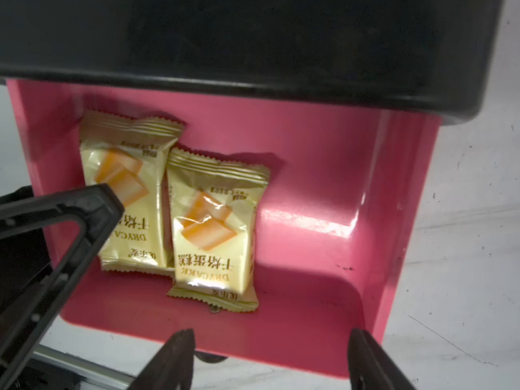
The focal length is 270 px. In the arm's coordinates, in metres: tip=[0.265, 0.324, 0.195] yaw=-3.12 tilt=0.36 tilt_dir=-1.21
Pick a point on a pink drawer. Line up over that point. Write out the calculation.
Pink drawer: pixel (312, 201)
Going straight down, the gripper lands at: (289, 269)
Gap right in the picture ≈ 0.013 m
Gap up in the picture ≈ 0.040 m
Picture right, in the arm's axes = (cos(yaw), sin(yaw)) = (cos(-3.12), sin(-3.12)) = (-1.000, -0.022)
Picture up, in the arm's axes = (-sin(yaw), cos(yaw)) = (0.022, -1.000)
Move = gap right × picture right + gap up × picture up = 0.013 × (-1.000, -0.022) + 0.040 × (0.022, -1.000) = (-0.012, -0.040) m
New position = tip + move = (0.265, 0.324) + (-0.012, -0.040) = (0.253, 0.284) m
Length of the move = √((-0.012)² + (-0.040)²) = 0.042 m
Lined up to begin with (within 0.02 m)? 0.042 ≥ 0.02, so no
